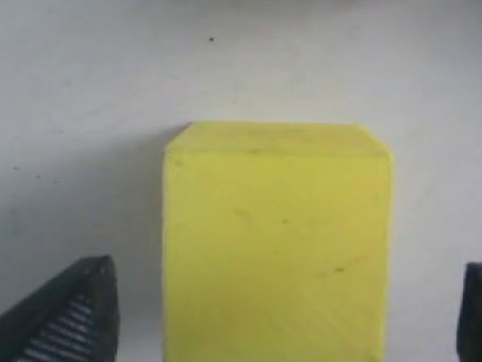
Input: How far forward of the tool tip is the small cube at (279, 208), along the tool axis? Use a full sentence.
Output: Only counting the approach direction, the small cube at (279, 208) is forward of the fingertip plane by 0.025 m.
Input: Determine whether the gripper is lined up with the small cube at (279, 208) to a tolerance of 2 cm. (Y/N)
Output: Y.
